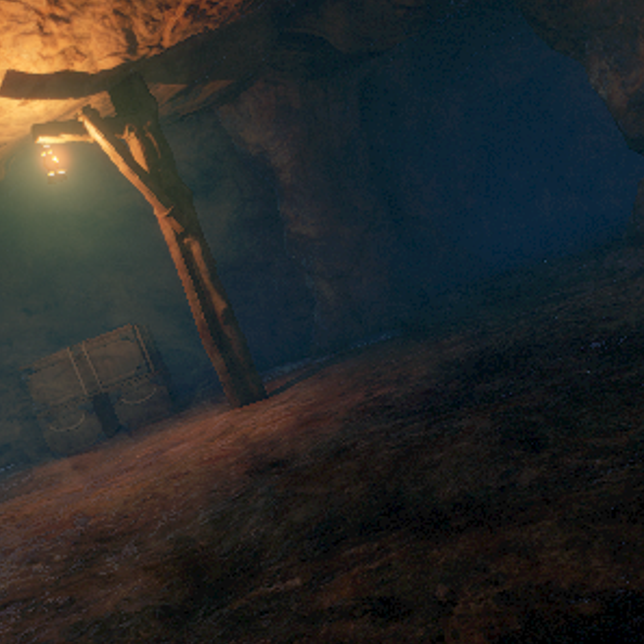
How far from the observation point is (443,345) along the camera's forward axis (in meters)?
8.17

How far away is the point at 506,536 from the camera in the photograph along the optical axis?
2.81 metres

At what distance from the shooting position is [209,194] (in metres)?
14.6

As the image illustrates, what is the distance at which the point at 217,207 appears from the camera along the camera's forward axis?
14895mm

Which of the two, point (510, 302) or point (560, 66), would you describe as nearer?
point (510, 302)

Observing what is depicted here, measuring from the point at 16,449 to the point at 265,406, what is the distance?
7392mm

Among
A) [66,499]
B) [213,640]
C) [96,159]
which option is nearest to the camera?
[213,640]

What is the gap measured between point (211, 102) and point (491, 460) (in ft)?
32.7

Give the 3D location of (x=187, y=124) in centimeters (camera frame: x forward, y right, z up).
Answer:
(1370, -260, 378)

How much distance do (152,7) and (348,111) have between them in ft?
20.6

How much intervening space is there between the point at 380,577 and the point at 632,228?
892 centimetres

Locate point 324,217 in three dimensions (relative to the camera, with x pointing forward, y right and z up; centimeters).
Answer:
(1310, 5, 191)

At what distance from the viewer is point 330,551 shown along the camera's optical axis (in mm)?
3319

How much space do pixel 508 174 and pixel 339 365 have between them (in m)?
11.8

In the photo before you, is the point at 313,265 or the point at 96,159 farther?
the point at 96,159

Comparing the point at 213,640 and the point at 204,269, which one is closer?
the point at 213,640

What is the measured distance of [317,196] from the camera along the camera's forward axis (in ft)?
43.0

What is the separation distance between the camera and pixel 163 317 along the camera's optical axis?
15.7 m

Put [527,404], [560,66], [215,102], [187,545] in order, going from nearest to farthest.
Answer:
[187,545] < [527,404] < [215,102] < [560,66]

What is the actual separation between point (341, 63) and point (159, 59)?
12.1 feet

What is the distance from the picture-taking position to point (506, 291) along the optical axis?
11450mm

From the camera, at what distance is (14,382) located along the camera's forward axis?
14.8 meters

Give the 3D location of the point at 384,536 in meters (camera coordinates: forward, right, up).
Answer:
(3.26, 0.30, -1.03)
